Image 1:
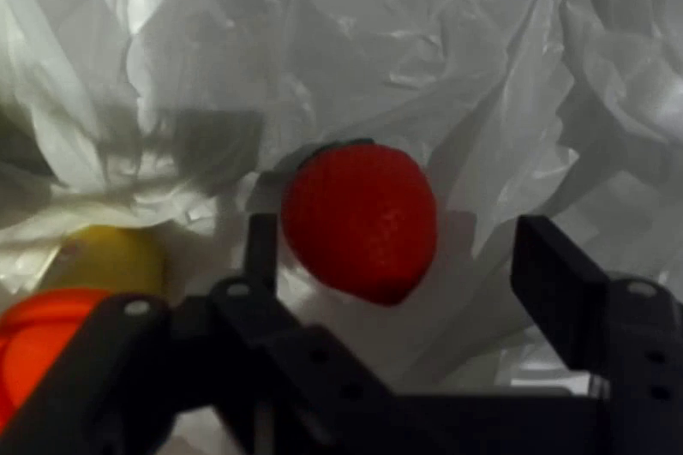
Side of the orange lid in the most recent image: left.
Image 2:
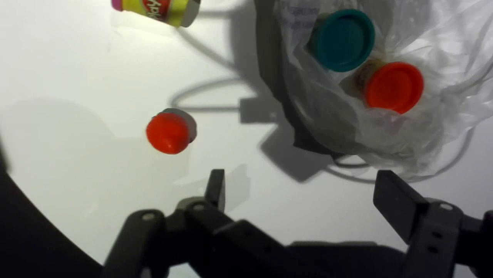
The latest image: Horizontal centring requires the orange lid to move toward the left.
